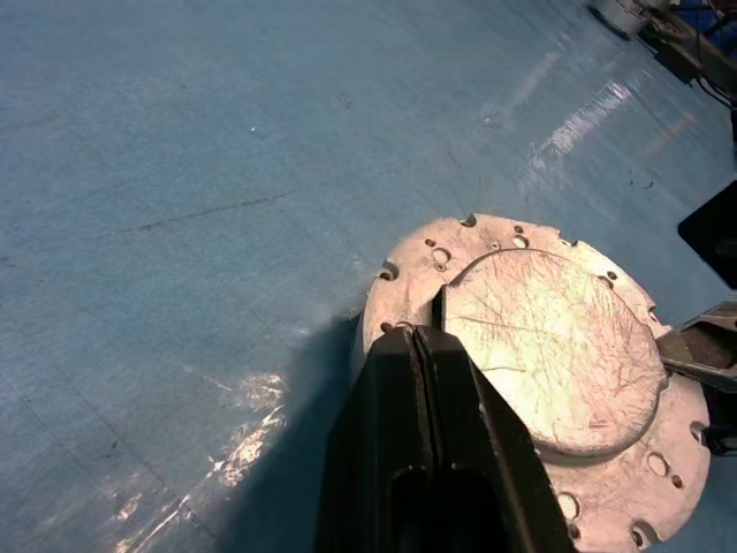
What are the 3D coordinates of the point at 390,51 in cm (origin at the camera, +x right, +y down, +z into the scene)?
(1.4, -14.4, 28.4)

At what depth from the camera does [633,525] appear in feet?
0.330

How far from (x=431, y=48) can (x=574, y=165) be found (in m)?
0.131

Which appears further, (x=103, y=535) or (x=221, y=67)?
(x=221, y=67)

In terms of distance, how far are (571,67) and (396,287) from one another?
1.453ft

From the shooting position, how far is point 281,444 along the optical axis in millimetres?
123

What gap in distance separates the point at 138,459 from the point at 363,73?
0.729ft

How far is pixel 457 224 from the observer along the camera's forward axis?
0.456ft

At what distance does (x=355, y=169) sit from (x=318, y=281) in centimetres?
6.6

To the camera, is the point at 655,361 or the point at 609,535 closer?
the point at 609,535

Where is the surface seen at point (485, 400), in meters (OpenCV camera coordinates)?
(0.018, 0.019, 0.072)

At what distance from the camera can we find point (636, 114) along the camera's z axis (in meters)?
0.470

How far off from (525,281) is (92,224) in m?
0.126

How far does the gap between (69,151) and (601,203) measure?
12.08 inches

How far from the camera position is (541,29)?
476mm

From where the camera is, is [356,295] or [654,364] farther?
[356,295]

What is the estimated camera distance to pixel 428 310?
115mm

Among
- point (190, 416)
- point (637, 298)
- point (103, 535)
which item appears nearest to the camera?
point (103, 535)

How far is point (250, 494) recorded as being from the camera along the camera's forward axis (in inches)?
4.43

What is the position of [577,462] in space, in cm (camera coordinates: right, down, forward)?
(4.7, 4.2, 10.2)

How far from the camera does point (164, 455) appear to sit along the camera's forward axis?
0.107m

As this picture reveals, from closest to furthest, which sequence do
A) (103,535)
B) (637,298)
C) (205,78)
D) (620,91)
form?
(103,535)
(637,298)
(205,78)
(620,91)

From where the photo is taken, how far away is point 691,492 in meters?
0.109
